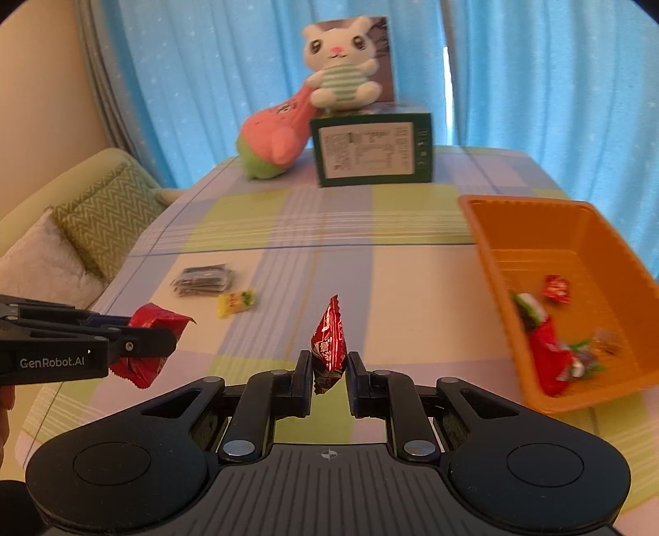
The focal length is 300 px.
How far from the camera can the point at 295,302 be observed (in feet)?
1.097

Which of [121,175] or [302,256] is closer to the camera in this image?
[302,256]

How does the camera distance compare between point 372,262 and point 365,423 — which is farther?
point 372,262

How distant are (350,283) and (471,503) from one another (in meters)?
0.308

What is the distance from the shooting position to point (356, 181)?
20.17 inches

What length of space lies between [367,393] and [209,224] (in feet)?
1.568

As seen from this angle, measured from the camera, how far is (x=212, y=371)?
0.281 m

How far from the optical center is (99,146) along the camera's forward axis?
1.148 metres

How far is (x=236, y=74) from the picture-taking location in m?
0.772

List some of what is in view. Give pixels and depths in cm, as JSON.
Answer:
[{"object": "red candy", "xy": [330, 344], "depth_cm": 12.2}, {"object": "white plush rabbit", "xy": [341, 78], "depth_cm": 42.2}, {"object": "pink-and-green plush", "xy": [275, 142], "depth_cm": 52.2}, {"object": "green box", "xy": [373, 151], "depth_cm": 47.4}]

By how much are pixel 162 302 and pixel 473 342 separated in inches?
14.55

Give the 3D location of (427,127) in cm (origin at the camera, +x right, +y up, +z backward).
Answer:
(16.0, 25.4, -43.4)

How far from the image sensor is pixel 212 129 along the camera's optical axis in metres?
0.999

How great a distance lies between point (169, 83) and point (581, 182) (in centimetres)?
144.0

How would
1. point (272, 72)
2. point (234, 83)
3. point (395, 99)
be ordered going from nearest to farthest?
point (395, 99), point (272, 72), point (234, 83)

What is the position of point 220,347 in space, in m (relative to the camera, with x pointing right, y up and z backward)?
(-0.111, -0.064, -0.302)

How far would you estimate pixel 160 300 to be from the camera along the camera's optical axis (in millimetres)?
371

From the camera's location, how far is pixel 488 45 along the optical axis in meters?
0.511
